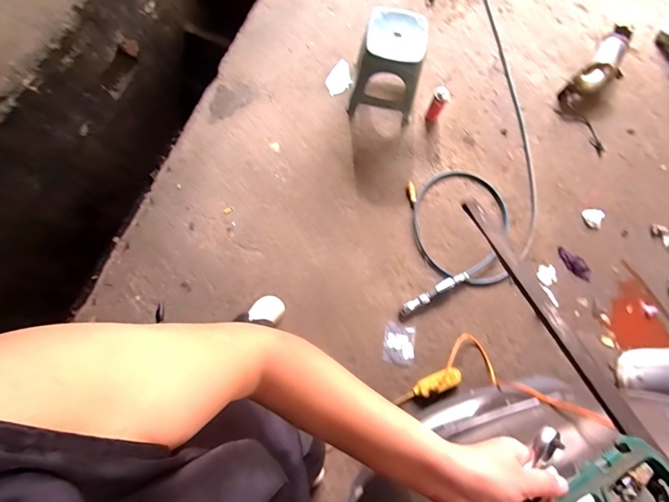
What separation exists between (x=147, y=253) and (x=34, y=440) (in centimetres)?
149.9

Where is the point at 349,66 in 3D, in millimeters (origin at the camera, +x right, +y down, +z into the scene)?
(75, -918, 1783)

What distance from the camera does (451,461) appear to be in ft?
1.041

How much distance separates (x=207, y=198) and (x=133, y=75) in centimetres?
136.5

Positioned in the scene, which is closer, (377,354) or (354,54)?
(377,354)

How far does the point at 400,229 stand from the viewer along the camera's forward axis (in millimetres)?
1544

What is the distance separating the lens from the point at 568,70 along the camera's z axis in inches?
69.43

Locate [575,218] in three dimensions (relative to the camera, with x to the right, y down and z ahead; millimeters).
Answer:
(1065, -142, 1589)

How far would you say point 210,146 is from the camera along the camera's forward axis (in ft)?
5.469

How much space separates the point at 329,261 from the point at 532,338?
86.4 cm

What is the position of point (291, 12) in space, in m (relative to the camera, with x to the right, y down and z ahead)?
(-0.208, -1.163, 1.752)

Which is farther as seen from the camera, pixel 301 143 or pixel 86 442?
pixel 301 143

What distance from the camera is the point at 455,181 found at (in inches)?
63.58

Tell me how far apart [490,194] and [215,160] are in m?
1.263

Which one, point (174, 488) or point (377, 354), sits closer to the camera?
point (174, 488)

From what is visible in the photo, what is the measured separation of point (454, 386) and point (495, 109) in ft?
4.194

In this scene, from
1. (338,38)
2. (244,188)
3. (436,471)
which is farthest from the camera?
(338,38)

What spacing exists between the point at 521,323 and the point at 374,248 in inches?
25.72

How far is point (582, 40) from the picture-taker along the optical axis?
1801mm

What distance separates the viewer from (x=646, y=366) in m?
1.325

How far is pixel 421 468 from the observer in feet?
1.053

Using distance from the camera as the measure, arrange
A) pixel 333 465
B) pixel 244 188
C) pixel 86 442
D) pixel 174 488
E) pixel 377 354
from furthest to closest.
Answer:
pixel 244 188 > pixel 377 354 > pixel 333 465 > pixel 174 488 > pixel 86 442

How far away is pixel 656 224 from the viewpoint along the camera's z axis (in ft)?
5.169
